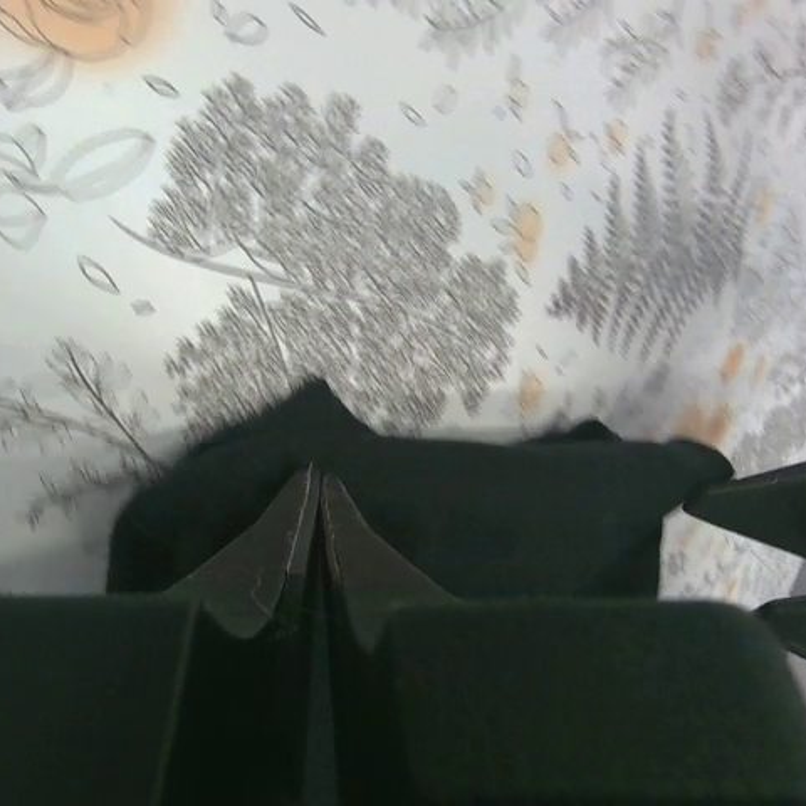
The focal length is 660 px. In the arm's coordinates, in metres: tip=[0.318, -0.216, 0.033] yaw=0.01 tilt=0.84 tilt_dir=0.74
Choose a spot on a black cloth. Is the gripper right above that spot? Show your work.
Black cloth: pixel (556, 512)
Spot straight below the gripper: (293, 476)
Gap right in the image ≈ 0.088 m
Gap up in the image ≈ -0.033 m
Image right, in the arm's axes = (cos(yaw), sin(yaw)) = (cos(0.01), sin(0.01)) = (1.000, 0.010)
Image up, in the arm's axes = (-sin(yaw), cos(yaw)) = (-0.010, 1.000)
Move = gap right × image right + gap up × image up = 0.088 × (1.000, 0.010) + (-0.033) × (-0.010, 1.000) = (0.088, -0.032) m
New position = tip + move = (0.318, -0.216) + (0.088, -0.032) = (0.406, -0.248) m
Distance to move = √(0.088² + (-0.032)²) = 0.094 m
Lined up (within 0.02 m)? 0.094 ≥ 0.02, so no
